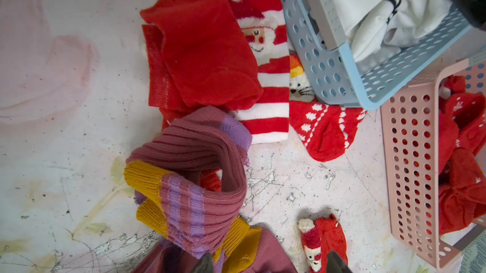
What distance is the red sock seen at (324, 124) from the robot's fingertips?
0.193 metres
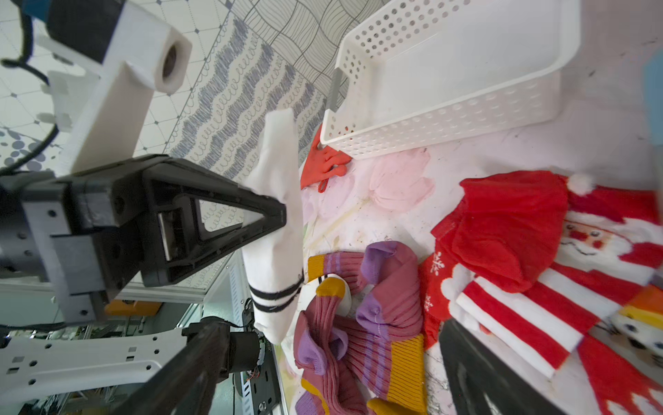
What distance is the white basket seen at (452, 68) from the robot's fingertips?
0.381 metres
